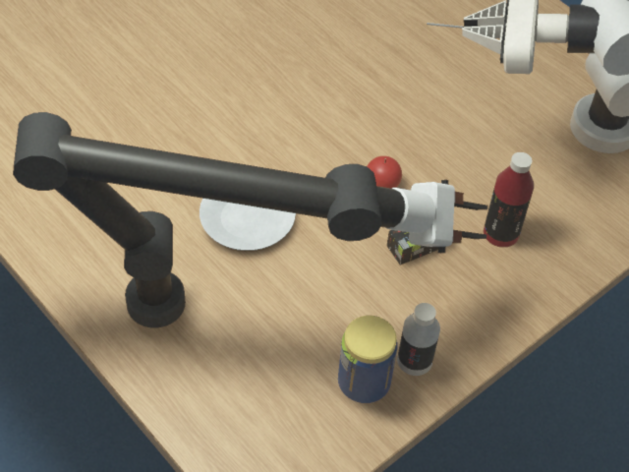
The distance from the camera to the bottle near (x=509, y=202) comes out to 1.70 metres.
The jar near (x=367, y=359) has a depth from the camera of 1.51 metres.
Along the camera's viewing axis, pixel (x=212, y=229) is 1.76 metres out.
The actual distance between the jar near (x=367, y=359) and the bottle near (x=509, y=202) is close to 0.36 metres.
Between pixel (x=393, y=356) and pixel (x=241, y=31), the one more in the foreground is pixel (x=393, y=356).
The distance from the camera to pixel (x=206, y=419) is 1.58 metres.
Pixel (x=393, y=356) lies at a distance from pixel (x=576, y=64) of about 0.79 metres.
